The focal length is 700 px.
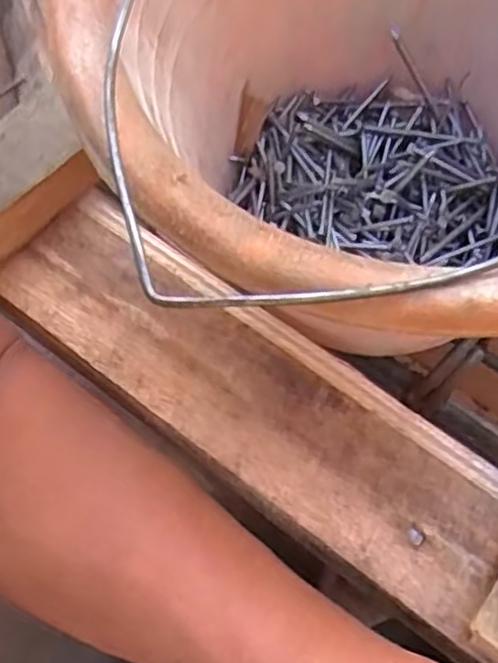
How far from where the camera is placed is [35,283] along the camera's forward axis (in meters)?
0.317

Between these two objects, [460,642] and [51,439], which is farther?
[51,439]

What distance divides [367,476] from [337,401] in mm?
34

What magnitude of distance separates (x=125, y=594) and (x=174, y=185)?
0.459 ft

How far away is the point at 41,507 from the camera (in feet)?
0.853

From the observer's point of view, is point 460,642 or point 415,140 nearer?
point 460,642

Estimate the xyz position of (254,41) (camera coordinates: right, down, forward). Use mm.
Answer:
(3, -144, 356)

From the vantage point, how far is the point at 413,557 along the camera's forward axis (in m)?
0.260

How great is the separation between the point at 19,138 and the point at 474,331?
227mm

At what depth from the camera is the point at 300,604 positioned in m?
0.240

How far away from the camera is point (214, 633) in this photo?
0.228 meters

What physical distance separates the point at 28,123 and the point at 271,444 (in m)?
0.182

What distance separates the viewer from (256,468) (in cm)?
27.7

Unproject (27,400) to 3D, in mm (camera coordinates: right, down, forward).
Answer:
(-87, 28, 282)

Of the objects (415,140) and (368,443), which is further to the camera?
(415,140)

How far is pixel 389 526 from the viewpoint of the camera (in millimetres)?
266

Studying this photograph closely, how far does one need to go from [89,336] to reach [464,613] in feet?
0.619

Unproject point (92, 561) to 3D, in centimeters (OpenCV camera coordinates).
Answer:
(-5.5, 8.2, 24.6)

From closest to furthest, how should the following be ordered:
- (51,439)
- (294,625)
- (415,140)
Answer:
(294,625) → (51,439) → (415,140)

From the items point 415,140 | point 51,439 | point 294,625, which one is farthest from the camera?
point 415,140

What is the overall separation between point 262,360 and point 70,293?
0.299ft

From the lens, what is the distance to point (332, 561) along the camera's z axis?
26.3 cm

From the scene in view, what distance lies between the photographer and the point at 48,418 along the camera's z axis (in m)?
0.280
